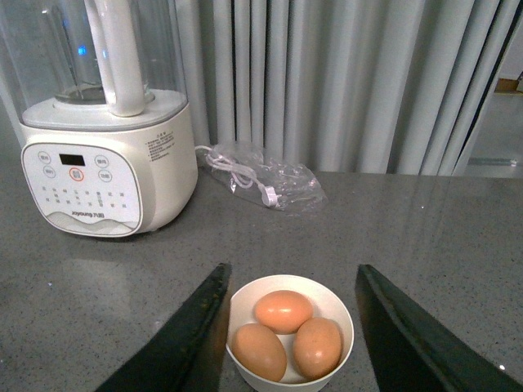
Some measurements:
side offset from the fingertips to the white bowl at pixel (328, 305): 56mm to the right.
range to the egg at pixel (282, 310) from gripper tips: 225mm.
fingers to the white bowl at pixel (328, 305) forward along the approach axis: 149mm.
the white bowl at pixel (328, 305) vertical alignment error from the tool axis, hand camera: 181mm down.
